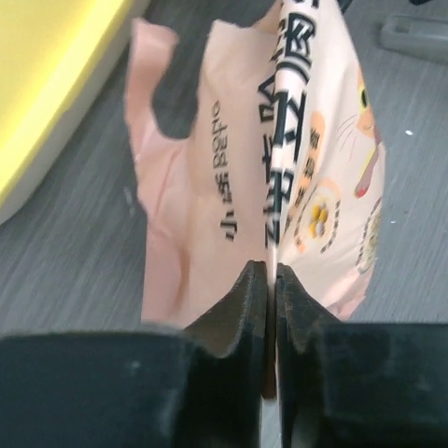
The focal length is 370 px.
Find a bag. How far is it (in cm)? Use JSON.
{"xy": [273, 179], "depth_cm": 12.5}
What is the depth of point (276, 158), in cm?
12.6
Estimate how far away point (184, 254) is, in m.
0.21
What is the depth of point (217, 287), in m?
0.18
